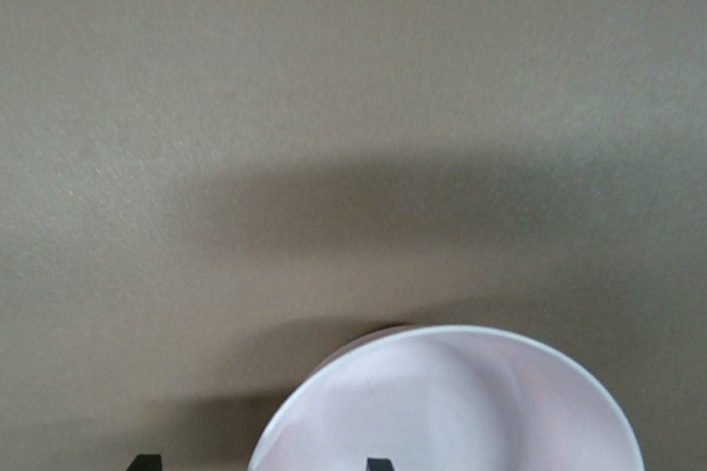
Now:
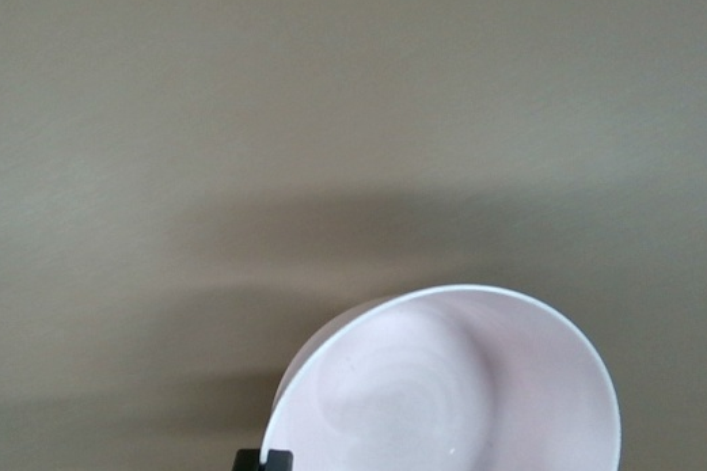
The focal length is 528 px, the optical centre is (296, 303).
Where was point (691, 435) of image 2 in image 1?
out of view
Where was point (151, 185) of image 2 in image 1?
[314, 43]
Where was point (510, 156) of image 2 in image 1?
out of view
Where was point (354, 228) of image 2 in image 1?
[580, 91]
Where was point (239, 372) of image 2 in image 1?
[426, 289]
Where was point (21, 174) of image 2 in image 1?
[150, 38]
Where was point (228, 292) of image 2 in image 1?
[413, 183]
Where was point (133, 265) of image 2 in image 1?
[292, 152]
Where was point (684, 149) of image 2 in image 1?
out of view
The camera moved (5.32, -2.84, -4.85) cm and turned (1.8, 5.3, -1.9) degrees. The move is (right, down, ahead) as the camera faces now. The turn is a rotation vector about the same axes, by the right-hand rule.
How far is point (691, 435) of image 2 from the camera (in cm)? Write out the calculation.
Same point in image 1: out of view, so can't triangulate
Depth ≈ 25.9 cm
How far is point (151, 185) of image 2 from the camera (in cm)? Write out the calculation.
Same point in image 1: (314, 43)
Lens distortion: small
Without the rotation = (314, 43) rotated by (-1.8, -5.3, 1.9) degrees = (273, 63)
Disparity in x = 273 − 151 = 122 px
Pixels from centre = 273 − 296 = -23 px
Depth = (focal length × move right − pixels from centre × move ahead) ÷ disparity = (528 × 5.32 − (-23) × (-4.85)) ÷ 122 = (2808.96 − 111.55) ÷ 122 = 2697.41 ÷ 122 = 22.1 cm
